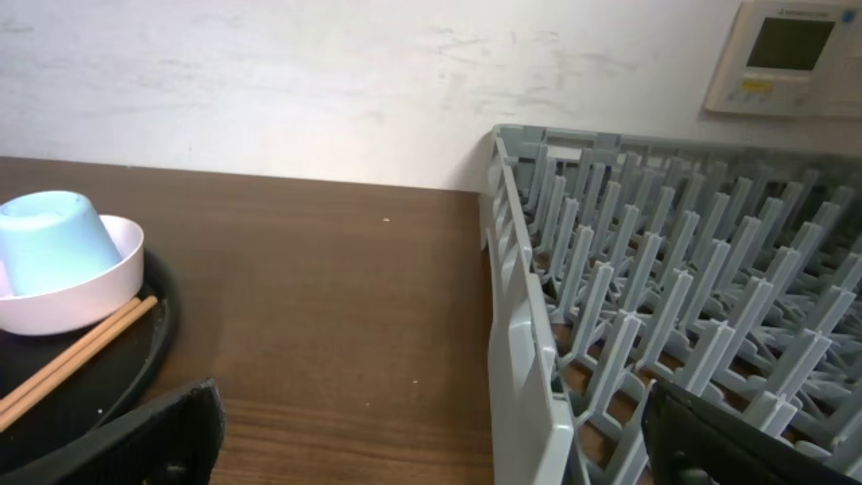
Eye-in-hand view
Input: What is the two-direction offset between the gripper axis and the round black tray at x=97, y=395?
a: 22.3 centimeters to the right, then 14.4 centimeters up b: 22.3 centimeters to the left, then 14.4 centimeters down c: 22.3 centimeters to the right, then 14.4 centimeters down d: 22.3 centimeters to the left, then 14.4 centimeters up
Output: b
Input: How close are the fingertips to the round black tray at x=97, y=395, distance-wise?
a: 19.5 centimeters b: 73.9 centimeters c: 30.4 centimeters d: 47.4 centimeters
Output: c
